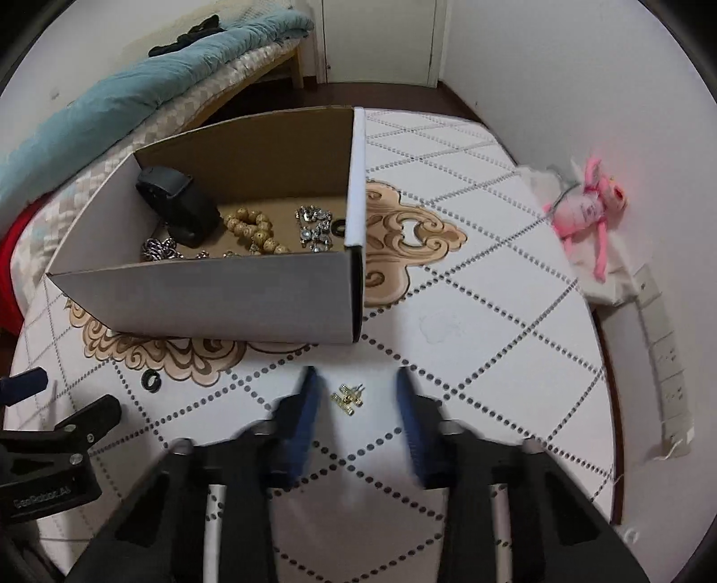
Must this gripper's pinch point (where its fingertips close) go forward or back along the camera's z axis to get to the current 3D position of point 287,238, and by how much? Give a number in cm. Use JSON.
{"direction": "forward", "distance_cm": 4.4}

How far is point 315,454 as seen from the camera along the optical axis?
0.367 ft

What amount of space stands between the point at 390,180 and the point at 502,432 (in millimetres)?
194

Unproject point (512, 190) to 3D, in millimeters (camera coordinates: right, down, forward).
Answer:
(145, -106, 210)

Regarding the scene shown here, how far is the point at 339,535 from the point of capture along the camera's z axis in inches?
3.62

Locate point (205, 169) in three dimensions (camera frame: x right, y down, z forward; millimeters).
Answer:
(-111, -99, 163)

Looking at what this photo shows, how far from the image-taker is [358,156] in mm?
102

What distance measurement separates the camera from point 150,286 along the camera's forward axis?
0.09 meters

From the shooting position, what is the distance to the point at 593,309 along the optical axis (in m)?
0.51

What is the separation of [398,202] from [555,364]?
6.11 inches

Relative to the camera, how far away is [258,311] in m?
0.11

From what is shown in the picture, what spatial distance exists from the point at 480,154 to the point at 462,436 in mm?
279

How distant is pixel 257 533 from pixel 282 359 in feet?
0.32

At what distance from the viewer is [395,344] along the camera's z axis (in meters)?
0.14

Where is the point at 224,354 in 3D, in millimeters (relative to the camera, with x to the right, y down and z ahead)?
(-71, 27, 136)

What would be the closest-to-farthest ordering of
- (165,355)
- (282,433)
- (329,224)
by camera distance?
1. (282,433)
2. (165,355)
3. (329,224)

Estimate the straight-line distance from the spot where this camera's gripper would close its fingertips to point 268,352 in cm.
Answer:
4.9

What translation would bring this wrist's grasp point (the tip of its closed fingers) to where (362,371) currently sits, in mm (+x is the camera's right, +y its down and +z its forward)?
(2, -4, 3)

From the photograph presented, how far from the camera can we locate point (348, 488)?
0.342 feet

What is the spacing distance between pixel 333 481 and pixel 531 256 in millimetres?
191

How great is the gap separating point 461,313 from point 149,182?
22.0cm

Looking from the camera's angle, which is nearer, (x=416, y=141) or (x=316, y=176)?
(x=316, y=176)

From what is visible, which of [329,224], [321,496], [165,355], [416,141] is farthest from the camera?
[416,141]

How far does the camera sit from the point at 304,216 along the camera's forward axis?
0.593 ft

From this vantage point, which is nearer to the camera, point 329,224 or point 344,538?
point 344,538

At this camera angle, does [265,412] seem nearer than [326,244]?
Yes

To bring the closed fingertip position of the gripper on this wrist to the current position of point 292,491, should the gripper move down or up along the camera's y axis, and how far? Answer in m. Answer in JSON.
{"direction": "down", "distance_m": 0.048}
